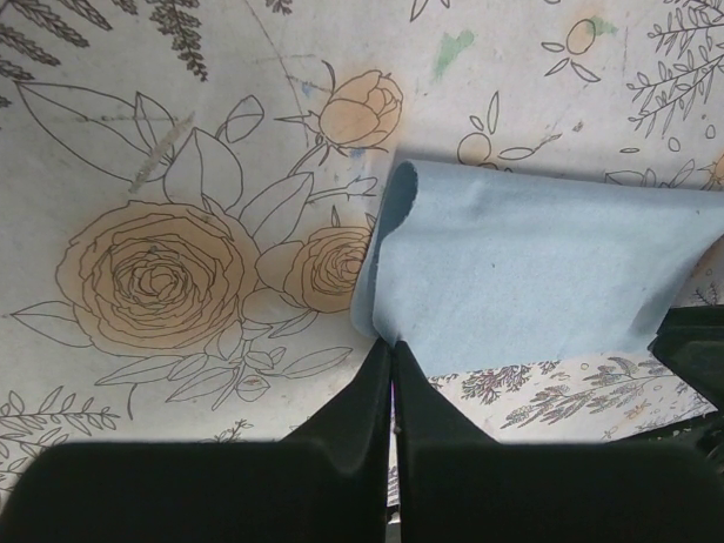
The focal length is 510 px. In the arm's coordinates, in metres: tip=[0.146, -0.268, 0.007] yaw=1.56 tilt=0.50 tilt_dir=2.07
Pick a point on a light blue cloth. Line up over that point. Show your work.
Light blue cloth: pixel (524, 269)
Going straight down, the gripper lands at: (389, 343)
Offset right in the picture: about 0.044 m
Offset up in the picture: about 0.015 m
Picture right, in the arm's axes = (cos(yaw), sin(yaw)) = (cos(1.56), sin(1.56)) = (0.011, 1.000)
Picture up, in the arm's axes = (-sin(yaw), cos(yaw)) = (-1.000, 0.011)
Move = offset right * picture right + offset up * picture up = 0.044 * (0.011, 1.000) + 0.015 * (-1.000, 0.011) = (-0.015, 0.044) m
Target = tip + move = (0.146, -0.268) + (-0.015, 0.044) = (0.131, -0.224) m
Length of the move = sqrt((-0.015)^2 + 0.044^2) = 0.046 m
Lined up to begin with (within 0.02 m)? 0.046 >= 0.02, so no
